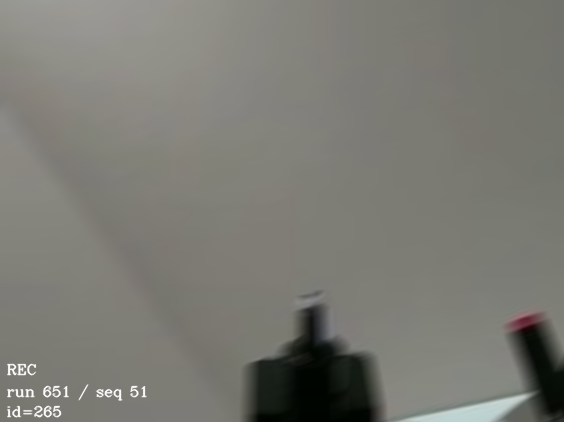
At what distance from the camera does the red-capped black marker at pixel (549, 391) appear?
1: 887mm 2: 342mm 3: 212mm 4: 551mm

2

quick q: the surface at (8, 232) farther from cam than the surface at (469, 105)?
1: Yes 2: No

1

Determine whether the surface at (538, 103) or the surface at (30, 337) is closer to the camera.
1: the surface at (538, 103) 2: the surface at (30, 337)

1

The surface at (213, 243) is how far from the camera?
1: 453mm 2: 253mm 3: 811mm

3

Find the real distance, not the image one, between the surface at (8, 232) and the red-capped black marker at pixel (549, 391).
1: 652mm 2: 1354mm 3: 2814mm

1

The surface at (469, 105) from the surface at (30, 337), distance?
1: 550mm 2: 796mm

1

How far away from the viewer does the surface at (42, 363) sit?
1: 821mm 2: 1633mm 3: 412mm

1

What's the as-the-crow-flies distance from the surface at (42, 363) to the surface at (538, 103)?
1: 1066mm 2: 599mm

2

